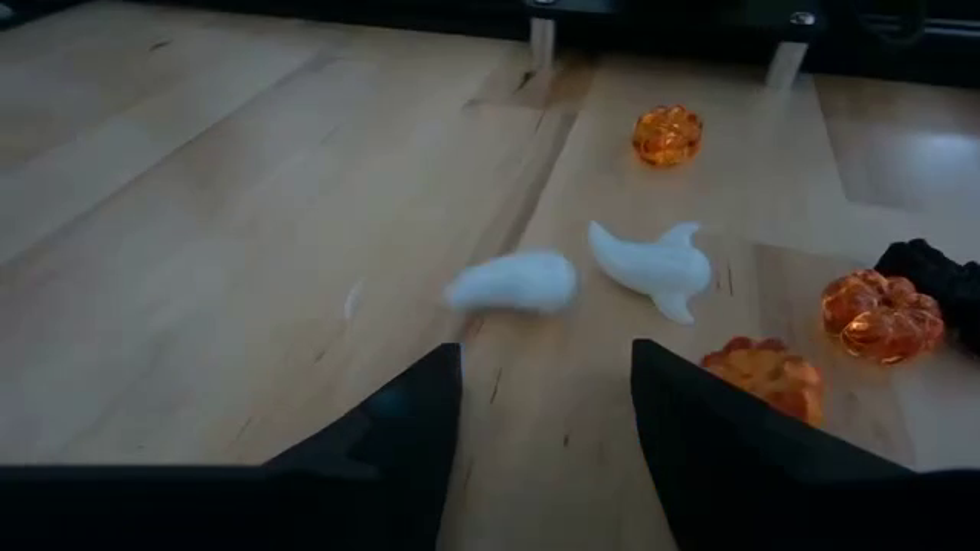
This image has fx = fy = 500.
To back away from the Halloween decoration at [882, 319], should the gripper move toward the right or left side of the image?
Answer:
left
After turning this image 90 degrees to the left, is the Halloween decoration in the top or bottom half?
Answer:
top
